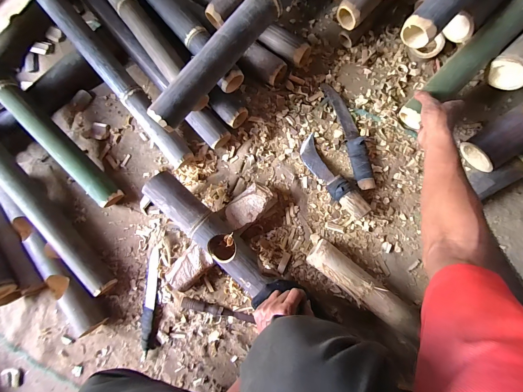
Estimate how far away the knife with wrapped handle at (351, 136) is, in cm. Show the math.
Edge pixels: (331, 86), (369, 189)
Actual size ≈ 27.4 cm
Apparent size = √((369 - 331)² + (189 - 86)²) = 110 px
Focal length ≈ 270 px
Depth = focal length × actual size / apparent size = 270 × 27.4 / 110 = 67.3 cm
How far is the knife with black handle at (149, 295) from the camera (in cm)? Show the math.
Edge pixels: (156, 245), (143, 359)
Actual size ≈ 30.3 cm
Apparent size = √((156 - 143)² + (359 - 245)²) = 115 px
Depth = focal length × actual size / apparent size = 270 × 30.3 / 115 = 71.1 cm
